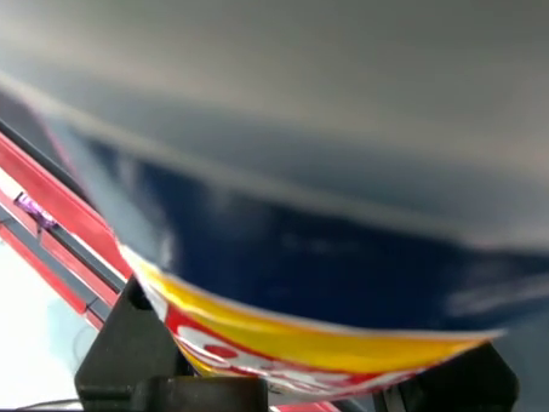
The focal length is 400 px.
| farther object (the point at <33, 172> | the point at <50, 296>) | The point at <50, 296>. |
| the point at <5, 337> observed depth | 43 inches. |
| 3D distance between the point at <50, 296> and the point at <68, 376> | 10 inches. |
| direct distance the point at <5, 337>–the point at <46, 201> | 41 inches. |
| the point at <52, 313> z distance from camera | 44 inches. |
